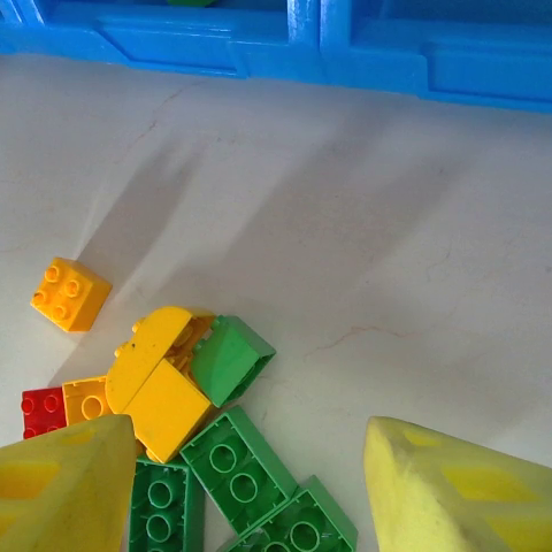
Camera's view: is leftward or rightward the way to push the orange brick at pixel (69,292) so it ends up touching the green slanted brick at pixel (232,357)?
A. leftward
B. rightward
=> B
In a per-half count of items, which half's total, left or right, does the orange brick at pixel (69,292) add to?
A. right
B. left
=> B
